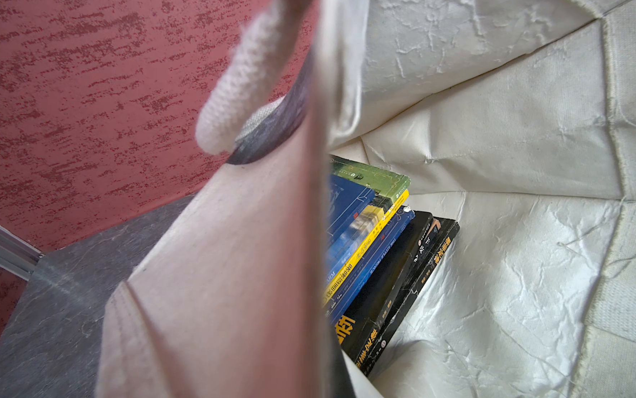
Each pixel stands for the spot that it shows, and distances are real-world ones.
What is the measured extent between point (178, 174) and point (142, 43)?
8.91 inches

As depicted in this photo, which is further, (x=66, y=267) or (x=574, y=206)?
(x=66, y=267)

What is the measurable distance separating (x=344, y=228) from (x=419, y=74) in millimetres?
155

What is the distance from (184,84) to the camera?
0.43 meters

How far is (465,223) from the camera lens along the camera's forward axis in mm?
295

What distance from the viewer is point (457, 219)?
0.30 m

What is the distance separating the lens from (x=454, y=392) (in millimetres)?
219

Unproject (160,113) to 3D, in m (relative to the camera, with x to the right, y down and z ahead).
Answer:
(-0.284, -0.145, 0.439)

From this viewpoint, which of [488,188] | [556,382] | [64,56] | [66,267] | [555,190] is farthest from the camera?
[66,267]

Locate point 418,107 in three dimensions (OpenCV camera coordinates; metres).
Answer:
(0.121, -0.104, 0.292)

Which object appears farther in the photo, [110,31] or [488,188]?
[110,31]

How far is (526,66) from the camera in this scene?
0.665ft

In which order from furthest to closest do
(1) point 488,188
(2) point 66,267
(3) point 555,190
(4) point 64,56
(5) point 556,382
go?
1. (2) point 66,267
2. (4) point 64,56
3. (1) point 488,188
4. (3) point 555,190
5. (5) point 556,382

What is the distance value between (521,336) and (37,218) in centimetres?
76.1

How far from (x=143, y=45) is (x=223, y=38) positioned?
4.73 inches

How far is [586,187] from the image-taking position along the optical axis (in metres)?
0.21

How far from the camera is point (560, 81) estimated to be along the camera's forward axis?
188mm

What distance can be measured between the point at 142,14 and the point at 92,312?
420mm

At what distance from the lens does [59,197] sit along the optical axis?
17.75 inches

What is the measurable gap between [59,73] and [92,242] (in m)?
0.28

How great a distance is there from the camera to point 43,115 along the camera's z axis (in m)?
0.38

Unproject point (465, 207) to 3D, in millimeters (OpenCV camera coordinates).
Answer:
(185, 10, 300)

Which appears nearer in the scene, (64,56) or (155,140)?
(64,56)
